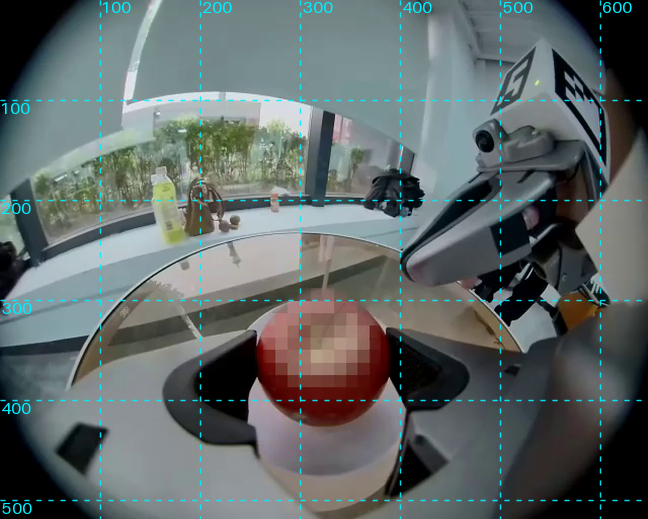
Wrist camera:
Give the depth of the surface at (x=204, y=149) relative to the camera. 573 mm from the camera.
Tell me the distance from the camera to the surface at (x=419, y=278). The depth is 94 mm.
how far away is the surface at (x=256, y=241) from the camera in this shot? 343 mm, roughly.
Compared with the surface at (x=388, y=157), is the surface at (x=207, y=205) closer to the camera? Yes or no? yes
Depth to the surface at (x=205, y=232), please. That's 483 mm.
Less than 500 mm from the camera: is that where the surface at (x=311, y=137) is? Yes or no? no
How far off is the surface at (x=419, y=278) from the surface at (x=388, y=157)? Somewhere around 1652 mm.
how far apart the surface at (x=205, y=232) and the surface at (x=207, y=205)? About 116 mm, straight-line.
